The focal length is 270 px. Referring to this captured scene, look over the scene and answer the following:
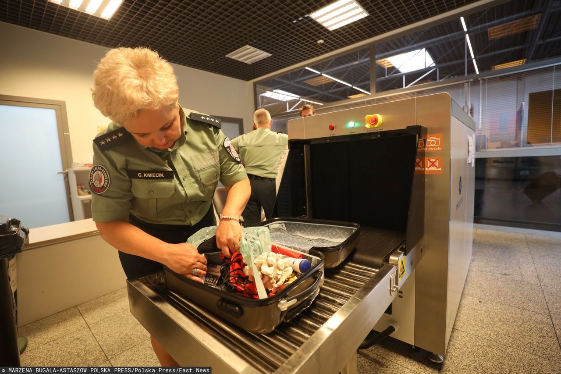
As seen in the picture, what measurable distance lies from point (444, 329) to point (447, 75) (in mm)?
3409

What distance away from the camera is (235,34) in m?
3.66

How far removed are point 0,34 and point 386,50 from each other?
4843 millimetres

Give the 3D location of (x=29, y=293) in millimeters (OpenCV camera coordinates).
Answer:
(-1763, 747, 1887)

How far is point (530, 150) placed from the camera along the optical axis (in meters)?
3.18

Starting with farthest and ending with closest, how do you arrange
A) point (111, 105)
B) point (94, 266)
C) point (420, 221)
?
point (94, 266)
point (420, 221)
point (111, 105)

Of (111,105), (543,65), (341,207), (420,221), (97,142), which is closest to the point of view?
(111,105)

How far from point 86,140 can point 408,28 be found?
4.67 metres

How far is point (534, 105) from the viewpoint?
3.14m

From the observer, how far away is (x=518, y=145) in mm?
3258

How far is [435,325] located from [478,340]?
1.63 feet

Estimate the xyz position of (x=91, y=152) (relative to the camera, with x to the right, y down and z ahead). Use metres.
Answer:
(-2.69, -0.49, 3.83)

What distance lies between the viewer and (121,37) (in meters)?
3.69

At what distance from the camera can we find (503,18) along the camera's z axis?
10.2 ft

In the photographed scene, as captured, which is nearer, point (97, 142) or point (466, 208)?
point (97, 142)

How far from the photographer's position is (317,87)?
4.93 meters

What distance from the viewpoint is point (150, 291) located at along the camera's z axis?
739 mm

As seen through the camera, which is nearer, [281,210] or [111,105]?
[111,105]

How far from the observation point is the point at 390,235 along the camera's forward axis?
1.14 metres

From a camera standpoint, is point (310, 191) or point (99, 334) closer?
point (310, 191)

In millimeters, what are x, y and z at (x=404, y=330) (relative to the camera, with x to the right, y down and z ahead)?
(638, 738, 1385)

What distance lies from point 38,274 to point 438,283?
2.54m

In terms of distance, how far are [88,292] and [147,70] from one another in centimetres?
222
